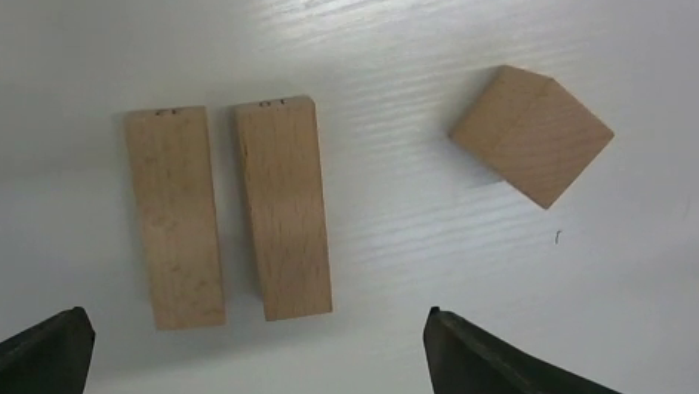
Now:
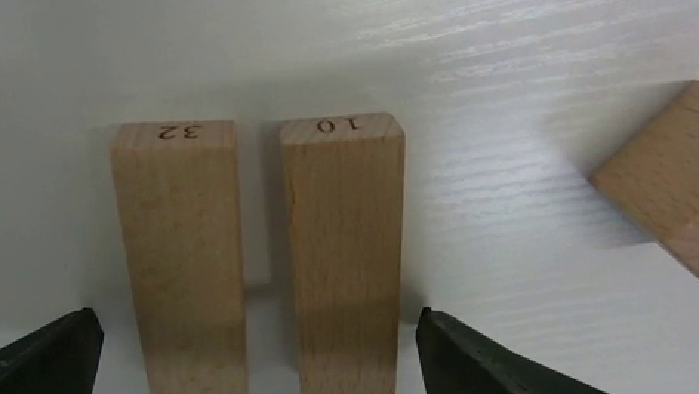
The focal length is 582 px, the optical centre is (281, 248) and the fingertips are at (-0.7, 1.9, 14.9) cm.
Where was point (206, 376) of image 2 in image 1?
[193, 292]
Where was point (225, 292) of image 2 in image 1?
[204, 223]
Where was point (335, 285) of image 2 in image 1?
[279, 213]
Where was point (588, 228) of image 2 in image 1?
[453, 170]
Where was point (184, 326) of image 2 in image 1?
[175, 251]
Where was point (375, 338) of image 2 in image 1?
[312, 255]
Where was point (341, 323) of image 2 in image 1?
[287, 245]
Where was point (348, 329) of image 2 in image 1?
[293, 249]
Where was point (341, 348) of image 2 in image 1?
[288, 265]
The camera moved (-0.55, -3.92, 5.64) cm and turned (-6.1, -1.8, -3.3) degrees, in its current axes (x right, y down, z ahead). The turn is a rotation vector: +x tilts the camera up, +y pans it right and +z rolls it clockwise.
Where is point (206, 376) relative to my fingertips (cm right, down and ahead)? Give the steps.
In image 1: (193, 292)
Lens distortion: small
Without the rotation = (193, 292) rotated by (6.1, 1.8, 3.3) degrees = (211, 225)
Shift in y = 225 - 376 = -151 px
Pixels from centre = 225 - 248 = -23 px
Depth = (focal length · move down - pixels from centre · move ahead) / shift = (582 · (-3.92) - (-23) · 5.64) / (-151) = (-2281.44 - (-129.72)) / (-151) = -2151.72 / (-151) = 14.2 cm
Right of the camera = (x - centre x) · depth / focal length = (206 - 281) · 14.2 / 582 = -1.8 cm
Down from the camera = (y - centre y) · depth / focal length = (376 - 248) · 14.2 / 582 = 3.1 cm
Offset = (right, down, depth) - fingertips = (-1.8, 3.1, 14.2) - (-0.7, 1.9, 14.9) = (-1.1, 1.2, -0.7) cm
Between the fingers? yes
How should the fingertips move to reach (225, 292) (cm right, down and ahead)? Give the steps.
In image 1: (204, 223)
Lens distortion: small
Without the rotation = (204, 223) rotated by (6.1, 1.8, 3.3) degrees = (225, 157)
Shift in y = 157 - 292 = -135 px
Pixels from centre = 157 - 248 = -91 px
Depth = (focal length · move down - pixels from centre · move ahead) / shift = (582 · (-3.92) - (-91) · 5.64) / (-135) = (-2281.44 - (-513.24)) / (-135) = -1768.2 / (-135) = 13.1 cm
Right of the camera = (x - centre x) · depth / focal length = (225 - 281) · 13.1 / 582 = -1.3 cm
Down from the camera = (y - centre y) · depth / focal length = (292 - 248) · 13.1 / 582 = 1.0 cm
Offset = (right, down, depth) - fingertips = (-1.3, 1.0, 13.1) - (-0.7, 1.9, 14.9) = (-0.6, -0.9, -1.8) cm
Between the fingers? no
